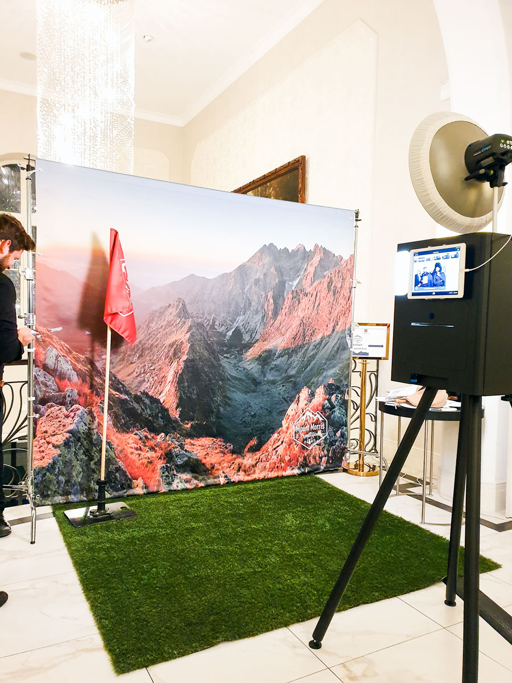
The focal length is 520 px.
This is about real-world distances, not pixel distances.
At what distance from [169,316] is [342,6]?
10.7ft

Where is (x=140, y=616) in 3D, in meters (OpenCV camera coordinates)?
(-0.41, 0.98, 1.87)

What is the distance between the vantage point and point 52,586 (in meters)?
2.11

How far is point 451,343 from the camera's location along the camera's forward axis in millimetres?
1462

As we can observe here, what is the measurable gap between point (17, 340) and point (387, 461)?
288 cm

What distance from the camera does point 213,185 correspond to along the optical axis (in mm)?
7086

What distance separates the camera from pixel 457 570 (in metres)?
1.93

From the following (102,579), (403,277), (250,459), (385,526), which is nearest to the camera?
(403,277)

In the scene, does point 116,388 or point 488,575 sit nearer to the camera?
point 488,575

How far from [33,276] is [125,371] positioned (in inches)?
30.4

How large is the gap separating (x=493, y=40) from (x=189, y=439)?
9.80 feet

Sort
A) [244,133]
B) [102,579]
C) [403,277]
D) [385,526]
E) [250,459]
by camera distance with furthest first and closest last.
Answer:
[244,133], [250,459], [385,526], [102,579], [403,277]

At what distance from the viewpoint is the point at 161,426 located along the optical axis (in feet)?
10.7

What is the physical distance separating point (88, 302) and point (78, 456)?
2.94 ft

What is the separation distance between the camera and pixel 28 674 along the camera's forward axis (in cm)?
157

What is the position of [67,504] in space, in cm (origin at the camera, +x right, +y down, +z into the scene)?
(-110, 95, 302)

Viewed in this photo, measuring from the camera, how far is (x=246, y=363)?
3545 mm

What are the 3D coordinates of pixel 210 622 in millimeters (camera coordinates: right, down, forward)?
(-162, 995, 1840)

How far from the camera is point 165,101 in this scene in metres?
7.36

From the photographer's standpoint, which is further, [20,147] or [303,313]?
[20,147]

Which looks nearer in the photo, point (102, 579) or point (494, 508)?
point (102, 579)

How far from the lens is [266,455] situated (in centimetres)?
360

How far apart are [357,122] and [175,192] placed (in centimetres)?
193
